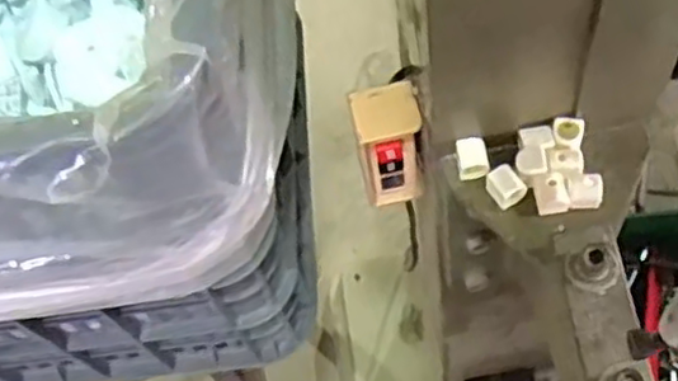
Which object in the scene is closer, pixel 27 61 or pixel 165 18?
pixel 165 18

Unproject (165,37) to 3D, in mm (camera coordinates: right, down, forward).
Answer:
(-82, -73, 429)

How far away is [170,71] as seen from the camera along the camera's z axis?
1.366ft

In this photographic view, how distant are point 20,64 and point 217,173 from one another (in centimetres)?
23.0

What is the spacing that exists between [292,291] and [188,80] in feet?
1.033

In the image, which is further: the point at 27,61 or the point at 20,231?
the point at 27,61

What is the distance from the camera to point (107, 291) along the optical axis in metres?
0.555

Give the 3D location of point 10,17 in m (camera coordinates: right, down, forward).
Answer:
(-0.234, -0.123, 0.654)

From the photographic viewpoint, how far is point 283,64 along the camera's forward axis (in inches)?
23.88

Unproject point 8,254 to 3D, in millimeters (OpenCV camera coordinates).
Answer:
(-183, 38, 491)

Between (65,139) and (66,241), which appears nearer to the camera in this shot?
(65,139)

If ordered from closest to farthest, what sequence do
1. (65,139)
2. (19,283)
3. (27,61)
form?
1. (65,139)
2. (19,283)
3. (27,61)

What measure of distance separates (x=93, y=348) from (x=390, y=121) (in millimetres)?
312

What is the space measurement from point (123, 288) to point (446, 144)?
235 mm

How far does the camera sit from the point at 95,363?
2.440 feet

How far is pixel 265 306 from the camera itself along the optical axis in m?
0.668

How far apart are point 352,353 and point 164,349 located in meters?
0.677

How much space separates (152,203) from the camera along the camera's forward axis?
46.9 centimetres

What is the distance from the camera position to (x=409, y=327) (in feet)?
4.496

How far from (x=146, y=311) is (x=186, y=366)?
4.62 inches

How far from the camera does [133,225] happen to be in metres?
0.482

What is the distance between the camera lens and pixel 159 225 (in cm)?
48.8

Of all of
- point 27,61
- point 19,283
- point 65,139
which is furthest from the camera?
point 27,61
